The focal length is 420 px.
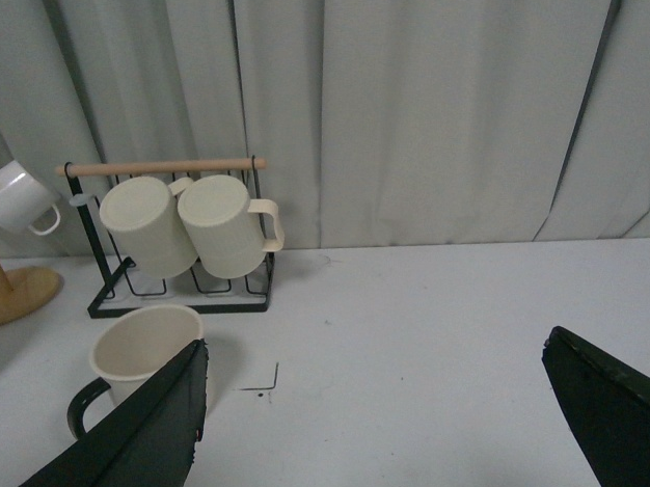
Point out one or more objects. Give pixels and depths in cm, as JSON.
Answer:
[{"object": "cup", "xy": [137, 349], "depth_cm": 39.7}]

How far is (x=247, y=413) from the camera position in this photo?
0.393 metres

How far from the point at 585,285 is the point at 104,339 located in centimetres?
58.5

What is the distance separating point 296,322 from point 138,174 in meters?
0.260

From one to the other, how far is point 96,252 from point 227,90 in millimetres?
270

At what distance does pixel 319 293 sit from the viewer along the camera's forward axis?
0.557m

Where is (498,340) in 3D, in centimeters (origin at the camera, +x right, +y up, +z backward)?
(20.1, -11.1, -47.3)

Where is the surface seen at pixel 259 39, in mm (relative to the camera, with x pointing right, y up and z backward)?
(-75, 230, -468)

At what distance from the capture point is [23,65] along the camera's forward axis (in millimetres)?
472

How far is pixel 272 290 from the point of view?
0.565 m

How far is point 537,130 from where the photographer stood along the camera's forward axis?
1.756 feet

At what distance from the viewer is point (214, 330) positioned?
49.7 centimetres

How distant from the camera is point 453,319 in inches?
19.93

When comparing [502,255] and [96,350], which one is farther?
[502,255]

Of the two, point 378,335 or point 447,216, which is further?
point 447,216

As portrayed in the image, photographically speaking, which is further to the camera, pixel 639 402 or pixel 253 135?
pixel 253 135

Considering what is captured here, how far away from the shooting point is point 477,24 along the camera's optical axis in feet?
1.544

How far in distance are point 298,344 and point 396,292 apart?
157mm
